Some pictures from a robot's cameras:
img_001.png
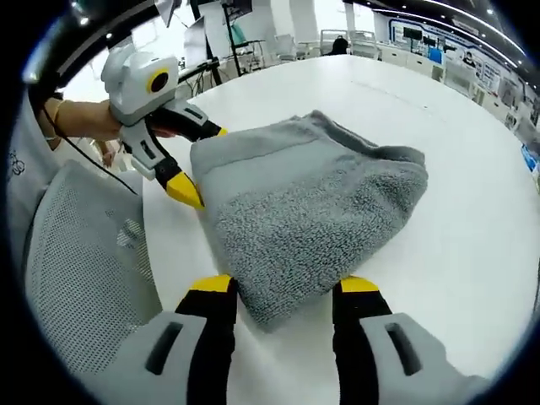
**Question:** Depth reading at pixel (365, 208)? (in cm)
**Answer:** 10.4cm.

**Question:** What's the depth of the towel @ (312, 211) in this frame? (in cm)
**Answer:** 11.3cm.

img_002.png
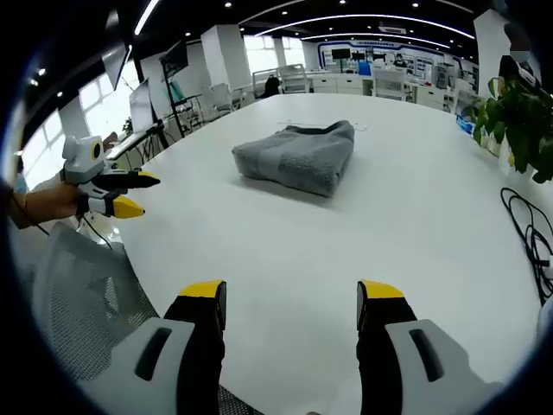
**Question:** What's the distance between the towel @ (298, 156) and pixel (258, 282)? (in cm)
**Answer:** 18.4cm.

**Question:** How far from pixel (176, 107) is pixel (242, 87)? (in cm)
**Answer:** 187.3cm.

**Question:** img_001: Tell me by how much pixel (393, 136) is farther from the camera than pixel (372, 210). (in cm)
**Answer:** 12.3cm.

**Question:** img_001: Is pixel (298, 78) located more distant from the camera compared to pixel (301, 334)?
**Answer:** Yep.

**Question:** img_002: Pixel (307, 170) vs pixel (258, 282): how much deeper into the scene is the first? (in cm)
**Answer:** 7.1cm.

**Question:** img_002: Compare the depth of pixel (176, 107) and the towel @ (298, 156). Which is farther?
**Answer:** Pixel (176, 107).

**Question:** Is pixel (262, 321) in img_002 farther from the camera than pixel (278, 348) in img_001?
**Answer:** Yep.

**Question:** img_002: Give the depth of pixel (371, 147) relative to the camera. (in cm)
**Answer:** 36.4cm.

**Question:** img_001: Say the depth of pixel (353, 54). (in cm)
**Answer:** 192.4cm.

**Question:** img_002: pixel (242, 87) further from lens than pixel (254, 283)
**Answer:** Yep.

